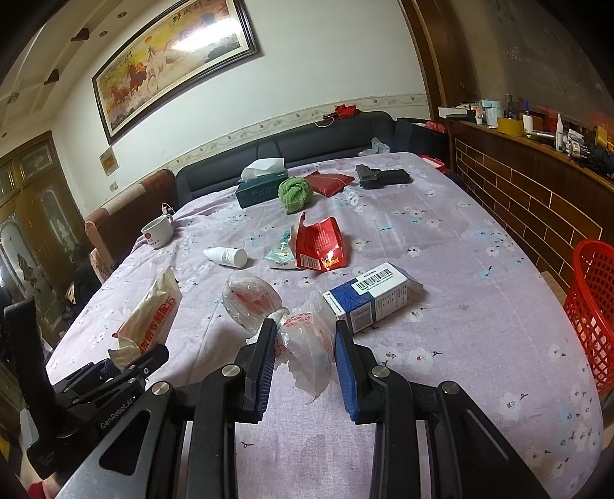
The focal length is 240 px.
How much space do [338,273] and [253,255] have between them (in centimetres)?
15.4

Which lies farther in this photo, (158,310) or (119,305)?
(119,305)

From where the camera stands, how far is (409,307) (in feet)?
0.713

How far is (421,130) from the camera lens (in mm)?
1015

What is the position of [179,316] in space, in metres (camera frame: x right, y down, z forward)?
(-0.176, 0.073, 0.298)

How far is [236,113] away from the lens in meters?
1.555

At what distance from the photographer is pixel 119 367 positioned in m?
0.159

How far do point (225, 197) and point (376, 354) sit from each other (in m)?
0.632

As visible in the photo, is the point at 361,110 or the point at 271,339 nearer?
the point at 271,339

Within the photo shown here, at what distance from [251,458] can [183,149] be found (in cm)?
228.0

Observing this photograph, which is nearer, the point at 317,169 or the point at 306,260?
the point at 306,260

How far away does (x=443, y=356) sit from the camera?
0.164m

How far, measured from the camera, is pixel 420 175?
1.566ft

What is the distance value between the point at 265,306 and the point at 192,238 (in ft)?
1.521

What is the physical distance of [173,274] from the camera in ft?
0.652

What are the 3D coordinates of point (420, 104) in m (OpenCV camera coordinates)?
(0.879, -1.200, 1.297)

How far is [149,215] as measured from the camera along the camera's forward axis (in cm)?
160.7

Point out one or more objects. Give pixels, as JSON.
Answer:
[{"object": "clear plastic bag", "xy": [307, 345]}, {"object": "red basket", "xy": [594, 307]}]
